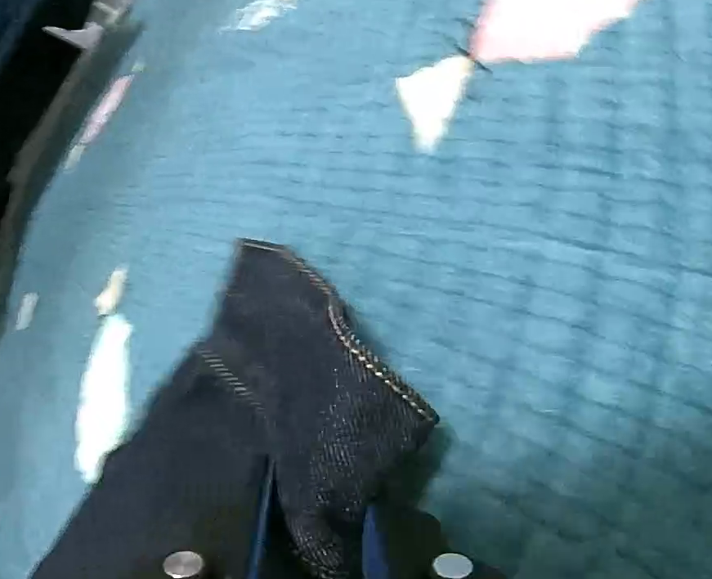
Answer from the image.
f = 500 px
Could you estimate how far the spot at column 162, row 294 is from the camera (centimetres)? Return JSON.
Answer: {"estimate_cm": 27}
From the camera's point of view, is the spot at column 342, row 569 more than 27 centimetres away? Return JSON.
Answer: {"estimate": false}
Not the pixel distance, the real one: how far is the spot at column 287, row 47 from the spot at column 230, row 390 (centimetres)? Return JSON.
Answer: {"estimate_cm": 23}
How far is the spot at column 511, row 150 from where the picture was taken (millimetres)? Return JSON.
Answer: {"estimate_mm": 155}
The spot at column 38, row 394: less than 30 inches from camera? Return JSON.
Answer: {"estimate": true}
